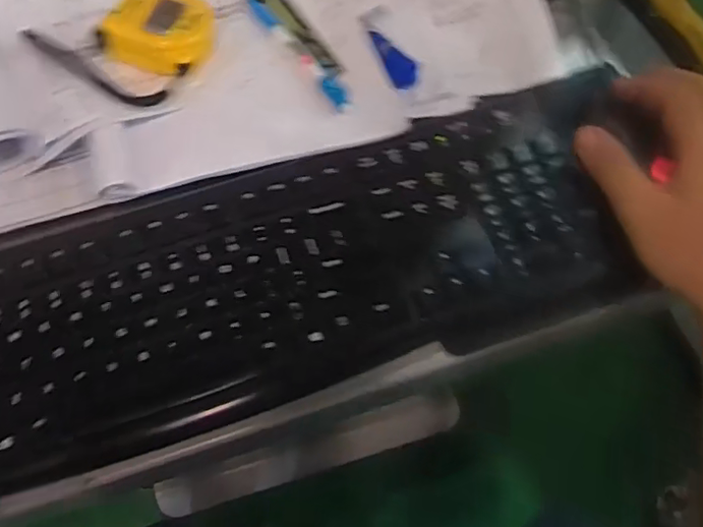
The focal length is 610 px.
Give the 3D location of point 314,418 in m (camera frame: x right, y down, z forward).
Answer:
(-0.082, 0.339, 1.308)

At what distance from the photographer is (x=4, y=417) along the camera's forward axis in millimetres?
328

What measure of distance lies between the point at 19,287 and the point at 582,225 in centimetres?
36.1

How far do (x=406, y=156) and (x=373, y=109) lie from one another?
4.2cm

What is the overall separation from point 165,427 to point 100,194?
155mm

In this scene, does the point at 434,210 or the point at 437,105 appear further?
the point at 437,105

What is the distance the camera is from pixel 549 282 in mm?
395

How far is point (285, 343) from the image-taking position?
359 mm

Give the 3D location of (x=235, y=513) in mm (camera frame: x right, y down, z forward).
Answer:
(-275, 591, 1393)

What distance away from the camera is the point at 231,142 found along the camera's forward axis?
412 millimetres

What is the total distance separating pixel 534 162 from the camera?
1.392 feet

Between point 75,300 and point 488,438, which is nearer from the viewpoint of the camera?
point 75,300

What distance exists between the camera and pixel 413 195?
406 millimetres

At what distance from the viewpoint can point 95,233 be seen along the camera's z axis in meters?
0.38

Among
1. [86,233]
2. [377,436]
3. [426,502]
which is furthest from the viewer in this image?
[426,502]

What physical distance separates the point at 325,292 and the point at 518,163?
16.1cm

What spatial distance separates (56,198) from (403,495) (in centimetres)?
124.8

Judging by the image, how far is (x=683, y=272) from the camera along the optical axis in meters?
0.39

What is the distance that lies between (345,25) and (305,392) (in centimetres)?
27.8

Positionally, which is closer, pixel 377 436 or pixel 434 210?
pixel 434 210

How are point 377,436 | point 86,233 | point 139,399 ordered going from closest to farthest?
point 139,399 → point 86,233 → point 377,436

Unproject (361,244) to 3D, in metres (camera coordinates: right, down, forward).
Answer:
(0.005, -0.012, 0.387)

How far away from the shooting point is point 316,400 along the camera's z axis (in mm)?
361
